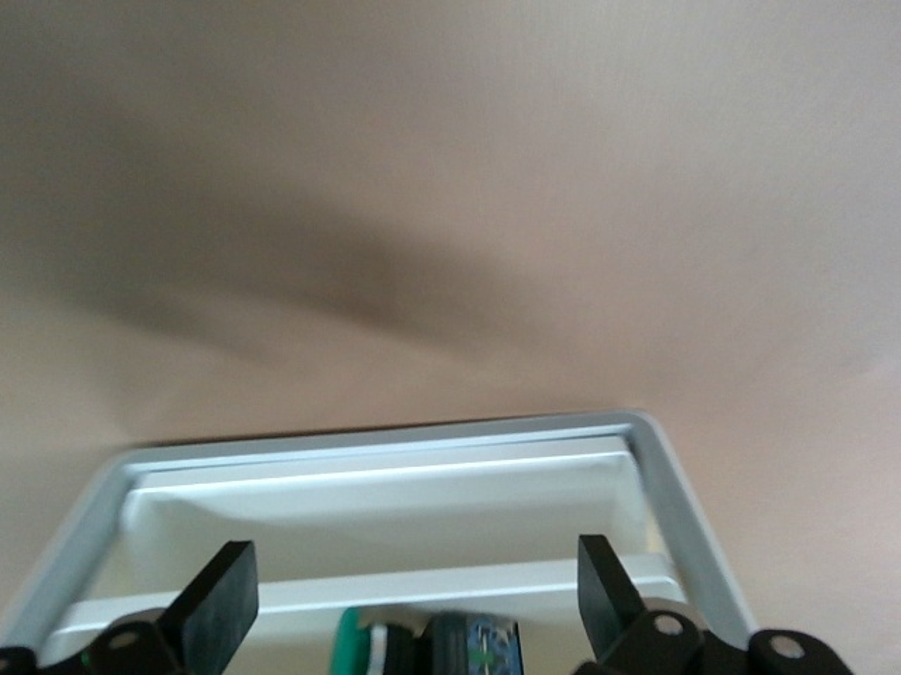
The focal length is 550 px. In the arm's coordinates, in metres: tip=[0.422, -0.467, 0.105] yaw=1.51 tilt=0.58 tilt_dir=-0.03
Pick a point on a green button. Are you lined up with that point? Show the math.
Green button: pixel (430, 650)
Where the gripper would land: (425, 331)
Offset right in the image ~ -0.001 m
Offset up in the image ~ -0.081 m
Image right, in the arm's axes = (cos(yaw), sin(yaw)) = (cos(1.51), sin(1.51)) = (0.061, 0.998)
Image up, in the arm's axes = (-sin(yaw), cos(yaw)) = (-0.998, 0.061)
Move = offset right * image right + offset up * image up = -0.001 * (0.061, 0.998) + (-0.081) * (-0.998, 0.061) = (0.081, -0.006) m
Goal = tip + move = (0.422, -0.467) + (0.081, -0.006) = (0.503, -0.473) m
Length of the move = sqrt(0.081**2 + (-0.006)**2) = 0.081 m
Lined up (within 0.02 m)? 0.081 >= 0.02, so no
